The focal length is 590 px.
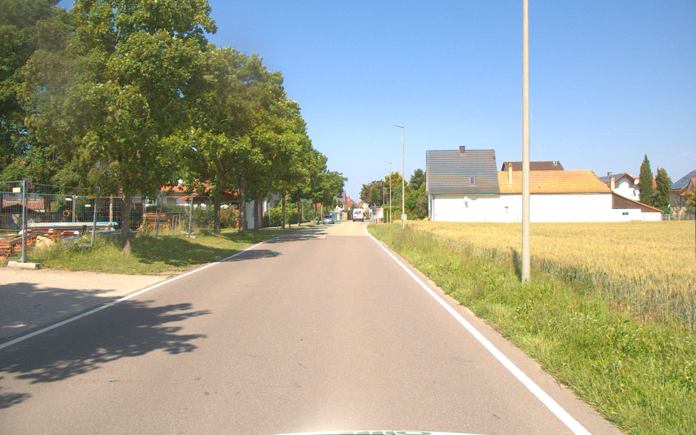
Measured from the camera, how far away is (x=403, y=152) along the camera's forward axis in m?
46.3

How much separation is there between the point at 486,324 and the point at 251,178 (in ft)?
124

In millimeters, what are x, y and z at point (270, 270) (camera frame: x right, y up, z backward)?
(-2243, -1458, -15879)

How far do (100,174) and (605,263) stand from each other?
3453 centimetres

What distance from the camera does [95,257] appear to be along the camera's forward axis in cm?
1627

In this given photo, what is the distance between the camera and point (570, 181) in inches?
3100

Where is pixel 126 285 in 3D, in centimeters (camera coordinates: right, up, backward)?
(-483, -146, -1245)

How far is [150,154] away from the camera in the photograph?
57.1ft

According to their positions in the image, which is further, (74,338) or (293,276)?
(293,276)

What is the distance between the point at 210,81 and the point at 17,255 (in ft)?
22.7

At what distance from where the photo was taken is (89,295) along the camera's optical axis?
1088 centimetres

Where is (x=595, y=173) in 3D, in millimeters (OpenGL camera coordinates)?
(32735, 5251, -79335)

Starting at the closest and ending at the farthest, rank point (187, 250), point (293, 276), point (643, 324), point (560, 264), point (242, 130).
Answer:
1. point (643, 324)
2. point (560, 264)
3. point (293, 276)
4. point (187, 250)
5. point (242, 130)

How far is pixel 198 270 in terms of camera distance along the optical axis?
1603cm

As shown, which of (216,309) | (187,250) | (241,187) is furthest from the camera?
(241,187)

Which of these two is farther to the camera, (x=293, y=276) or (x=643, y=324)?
(x=293, y=276)

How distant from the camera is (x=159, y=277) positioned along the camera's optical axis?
14434 millimetres

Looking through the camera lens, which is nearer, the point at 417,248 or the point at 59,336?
the point at 59,336

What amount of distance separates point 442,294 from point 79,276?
8.33 metres

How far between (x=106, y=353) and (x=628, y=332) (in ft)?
18.3

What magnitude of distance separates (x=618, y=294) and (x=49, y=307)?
914 centimetres

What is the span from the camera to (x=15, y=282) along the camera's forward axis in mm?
11799

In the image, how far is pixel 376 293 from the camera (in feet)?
36.7
